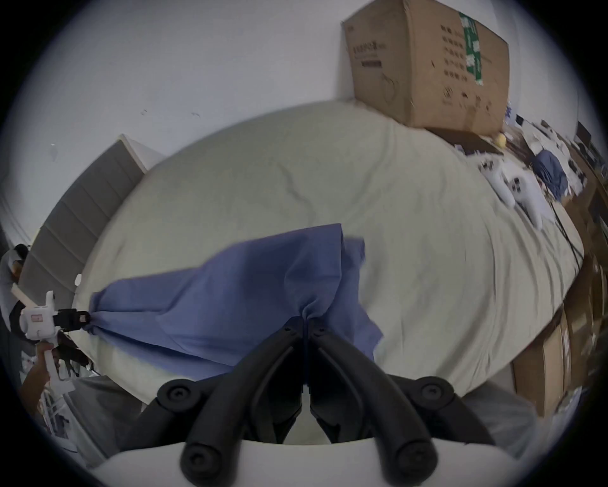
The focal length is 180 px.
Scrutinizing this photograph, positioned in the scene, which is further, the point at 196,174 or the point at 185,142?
the point at 185,142

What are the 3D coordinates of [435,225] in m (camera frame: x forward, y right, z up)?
(0.209, 0.185, 0.026)

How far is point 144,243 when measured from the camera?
1.087 ft

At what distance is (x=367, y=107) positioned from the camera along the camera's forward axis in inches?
24.27

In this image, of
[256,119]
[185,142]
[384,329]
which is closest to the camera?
[384,329]

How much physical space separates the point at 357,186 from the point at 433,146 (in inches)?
11.16

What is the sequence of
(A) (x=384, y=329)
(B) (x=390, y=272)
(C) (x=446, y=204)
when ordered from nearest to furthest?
1. (A) (x=384, y=329)
2. (B) (x=390, y=272)
3. (C) (x=446, y=204)

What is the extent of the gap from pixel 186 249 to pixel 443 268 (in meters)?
0.394

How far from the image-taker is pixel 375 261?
0.200 metres

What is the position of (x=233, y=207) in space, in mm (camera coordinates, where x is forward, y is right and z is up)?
(317, -131, 69)

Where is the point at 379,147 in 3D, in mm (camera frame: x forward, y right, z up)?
(354, 174, 221)

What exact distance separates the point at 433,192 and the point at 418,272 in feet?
0.528

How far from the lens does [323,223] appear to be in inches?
9.79

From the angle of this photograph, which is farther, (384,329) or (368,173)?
(368,173)

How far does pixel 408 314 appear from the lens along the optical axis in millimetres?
157

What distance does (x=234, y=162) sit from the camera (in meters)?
0.447

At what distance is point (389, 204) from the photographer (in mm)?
247

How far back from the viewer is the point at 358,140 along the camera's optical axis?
391 mm

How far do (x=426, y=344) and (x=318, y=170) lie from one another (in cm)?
32.9

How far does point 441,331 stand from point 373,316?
0.078m

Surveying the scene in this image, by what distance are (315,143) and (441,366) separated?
0.496 metres

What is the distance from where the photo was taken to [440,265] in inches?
6.95

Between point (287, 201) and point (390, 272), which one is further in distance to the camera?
point (287, 201)
